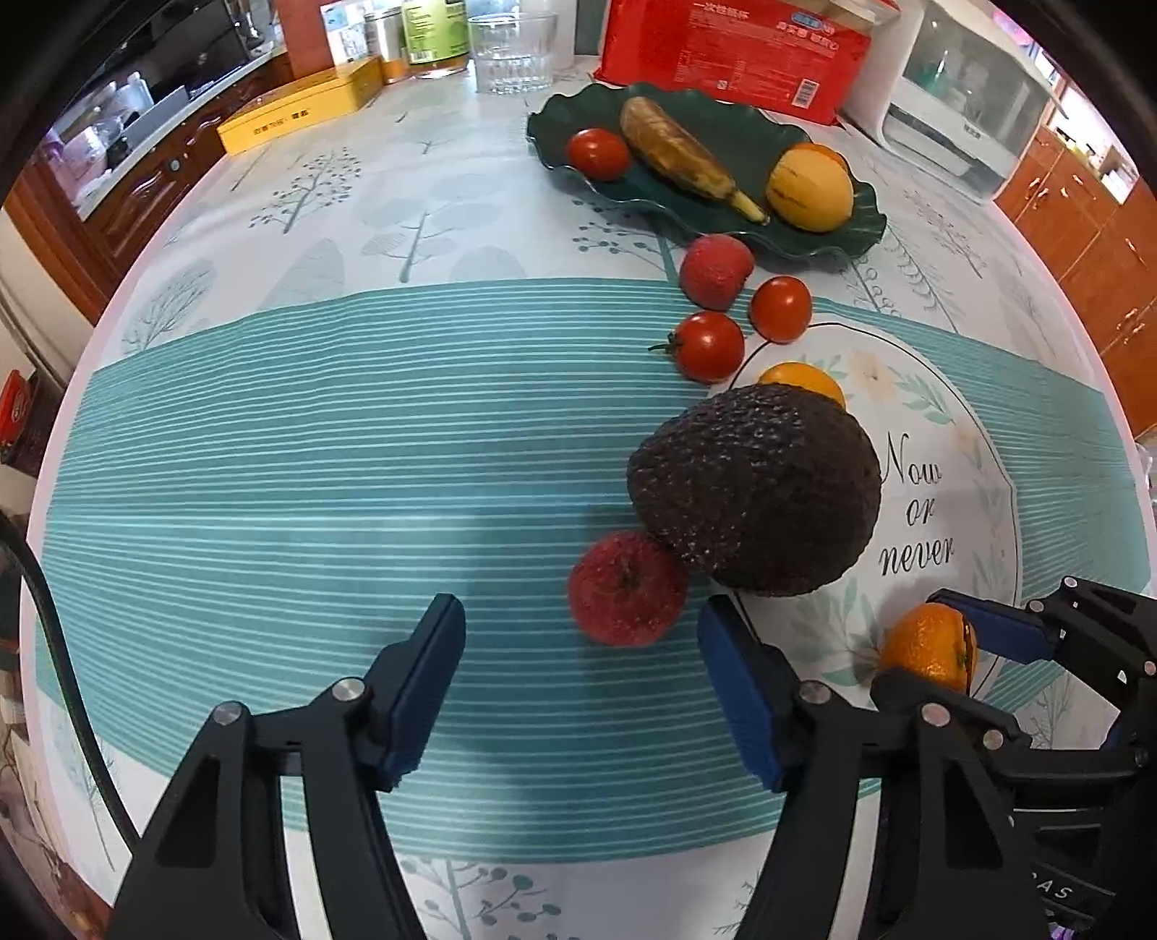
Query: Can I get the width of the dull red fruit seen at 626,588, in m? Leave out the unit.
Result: 0.031
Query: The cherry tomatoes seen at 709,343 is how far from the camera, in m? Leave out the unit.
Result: 0.150
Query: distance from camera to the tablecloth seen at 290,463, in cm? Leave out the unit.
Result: 14.9
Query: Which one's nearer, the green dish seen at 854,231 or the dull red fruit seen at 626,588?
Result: dull red fruit
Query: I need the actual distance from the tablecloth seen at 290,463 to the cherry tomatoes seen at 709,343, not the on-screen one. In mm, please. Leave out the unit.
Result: 166
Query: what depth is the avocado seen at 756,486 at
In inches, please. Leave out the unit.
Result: 3.8
